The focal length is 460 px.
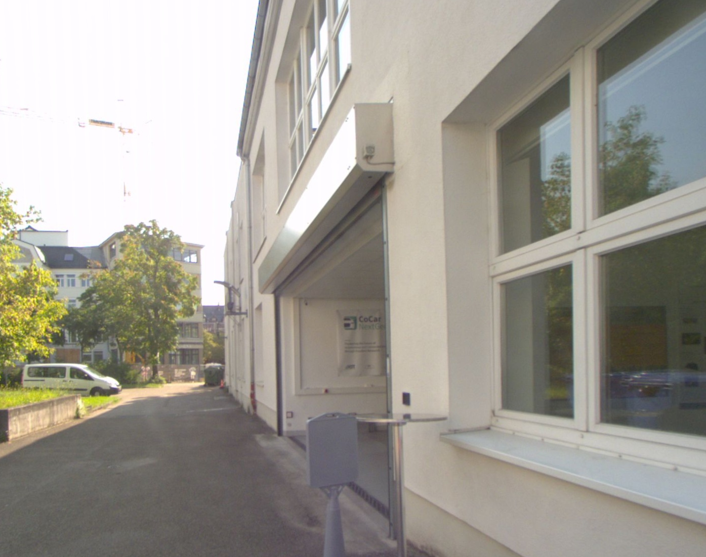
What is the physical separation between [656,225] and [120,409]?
18.3 metres

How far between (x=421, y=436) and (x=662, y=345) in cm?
263

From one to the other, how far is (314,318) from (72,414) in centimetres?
883

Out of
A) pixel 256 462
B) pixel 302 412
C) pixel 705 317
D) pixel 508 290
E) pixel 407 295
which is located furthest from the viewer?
pixel 302 412

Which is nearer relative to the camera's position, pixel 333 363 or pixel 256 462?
pixel 256 462

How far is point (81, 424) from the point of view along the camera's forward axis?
1235cm

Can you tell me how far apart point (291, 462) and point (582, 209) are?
649cm

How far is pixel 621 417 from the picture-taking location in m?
2.43

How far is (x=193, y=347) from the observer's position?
6855cm

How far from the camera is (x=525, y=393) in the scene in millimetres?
3331

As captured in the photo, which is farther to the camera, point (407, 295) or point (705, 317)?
point (705, 317)

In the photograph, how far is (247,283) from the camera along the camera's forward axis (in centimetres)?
1499

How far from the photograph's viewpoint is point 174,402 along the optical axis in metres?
19.6

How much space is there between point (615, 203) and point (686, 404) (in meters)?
3.17

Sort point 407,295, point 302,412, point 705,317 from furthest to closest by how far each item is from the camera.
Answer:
point 302,412 → point 705,317 → point 407,295

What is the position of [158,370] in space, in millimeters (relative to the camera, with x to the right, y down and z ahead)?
(-17595, 8076, 38731)

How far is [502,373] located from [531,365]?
271 mm

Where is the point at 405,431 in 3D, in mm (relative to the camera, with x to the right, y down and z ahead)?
(409, 1223, 3666)

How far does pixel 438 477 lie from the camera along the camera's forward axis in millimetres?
3205

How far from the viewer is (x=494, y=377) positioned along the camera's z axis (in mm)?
3255

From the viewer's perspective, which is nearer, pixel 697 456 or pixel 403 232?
pixel 403 232

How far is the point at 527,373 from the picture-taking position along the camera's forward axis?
338 cm

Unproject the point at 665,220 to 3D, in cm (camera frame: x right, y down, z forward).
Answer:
(273, -45, 498)
